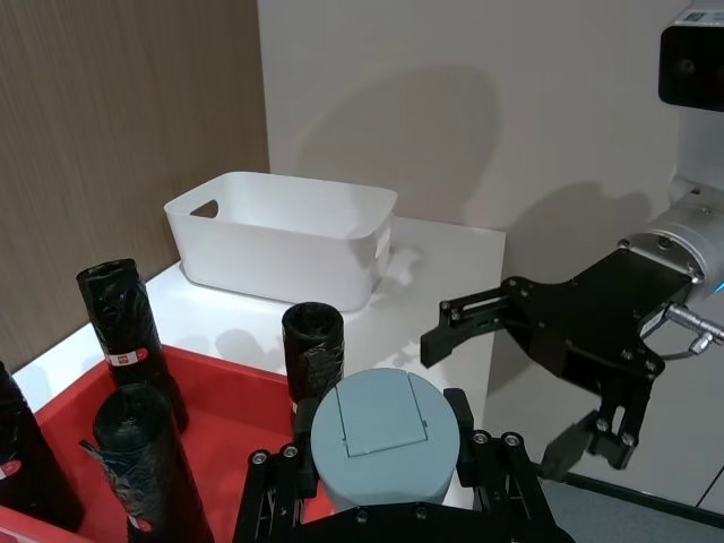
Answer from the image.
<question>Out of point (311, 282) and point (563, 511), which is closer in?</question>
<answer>Point (311, 282).</answer>
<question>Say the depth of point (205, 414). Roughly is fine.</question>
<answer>0.43 m.</answer>
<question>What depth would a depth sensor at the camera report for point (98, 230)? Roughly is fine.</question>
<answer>0.56 m.</answer>
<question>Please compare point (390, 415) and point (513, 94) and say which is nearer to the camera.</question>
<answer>Point (390, 415).</answer>
